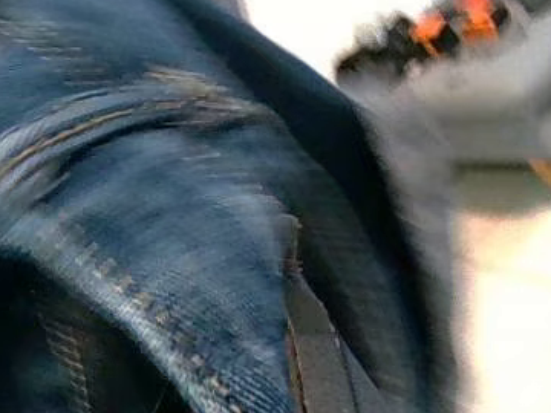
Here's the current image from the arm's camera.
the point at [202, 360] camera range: 0.069m
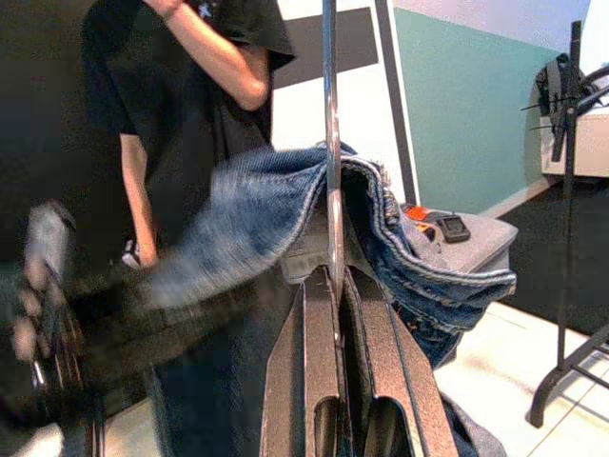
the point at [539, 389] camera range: 0.956m
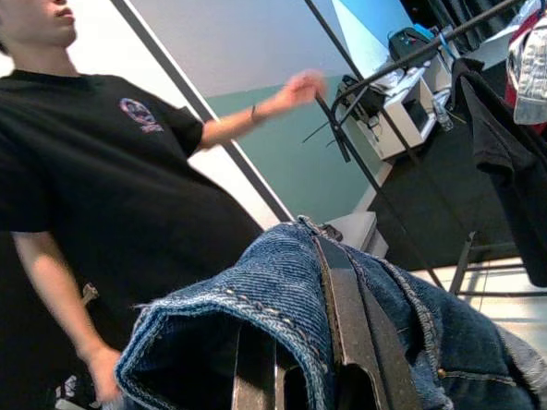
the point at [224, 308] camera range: 0.069m
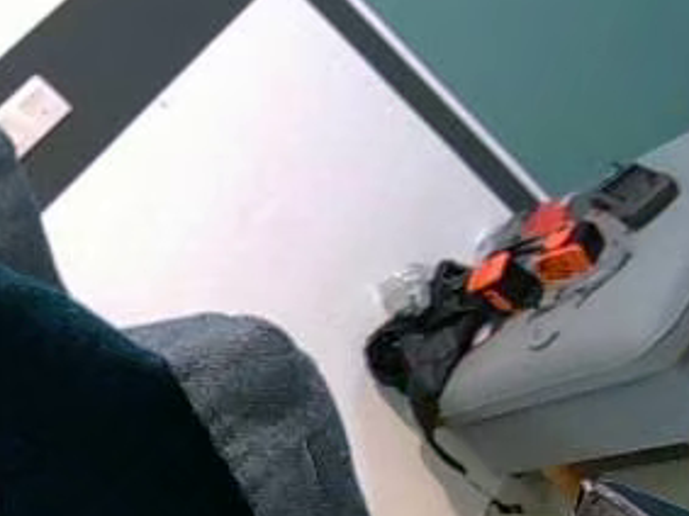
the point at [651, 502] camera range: 0.109m
